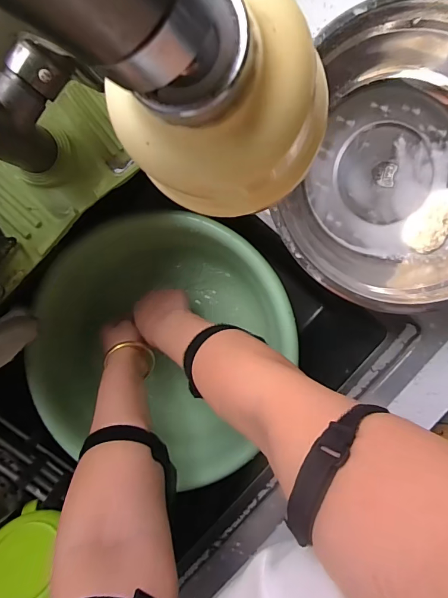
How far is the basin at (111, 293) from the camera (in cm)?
53.8
